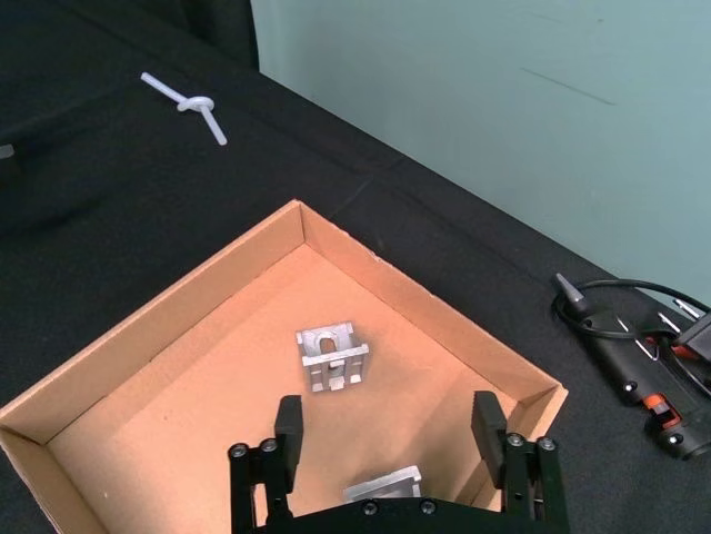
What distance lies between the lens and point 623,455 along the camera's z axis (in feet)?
0.809

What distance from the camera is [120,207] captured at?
0.341 meters

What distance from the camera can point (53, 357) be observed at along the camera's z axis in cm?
26.6

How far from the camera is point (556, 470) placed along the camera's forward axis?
5.04 inches

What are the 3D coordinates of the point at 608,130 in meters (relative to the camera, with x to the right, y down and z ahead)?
(0.323, -0.175, 0.553)

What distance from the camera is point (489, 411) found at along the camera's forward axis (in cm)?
15.1

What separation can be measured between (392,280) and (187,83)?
320 millimetres

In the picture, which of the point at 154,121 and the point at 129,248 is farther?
the point at 154,121

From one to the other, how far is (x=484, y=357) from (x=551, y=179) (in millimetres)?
484

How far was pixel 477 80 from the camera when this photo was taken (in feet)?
2.060

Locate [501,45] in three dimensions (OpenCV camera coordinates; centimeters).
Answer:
(19.4, -29.4, 57.2)

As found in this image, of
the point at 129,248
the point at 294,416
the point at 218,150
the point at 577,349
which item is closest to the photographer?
the point at 294,416

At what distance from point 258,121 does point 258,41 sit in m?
0.527

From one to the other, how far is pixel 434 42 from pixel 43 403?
63.7 centimetres

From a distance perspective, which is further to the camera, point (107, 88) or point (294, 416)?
point (107, 88)

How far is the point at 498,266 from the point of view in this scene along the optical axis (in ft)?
1.055

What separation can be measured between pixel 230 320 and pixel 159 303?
50mm

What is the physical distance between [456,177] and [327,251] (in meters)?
0.520

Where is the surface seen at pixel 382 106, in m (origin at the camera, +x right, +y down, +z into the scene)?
(0.051, -0.288, 0.778)

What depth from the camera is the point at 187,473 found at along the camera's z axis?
0.752 ft

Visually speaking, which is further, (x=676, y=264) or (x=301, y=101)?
(x=676, y=264)

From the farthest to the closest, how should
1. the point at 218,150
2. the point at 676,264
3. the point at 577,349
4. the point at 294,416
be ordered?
the point at 676,264
the point at 218,150
the point at 577,349
the point at 294,416

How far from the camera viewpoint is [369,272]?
289mm
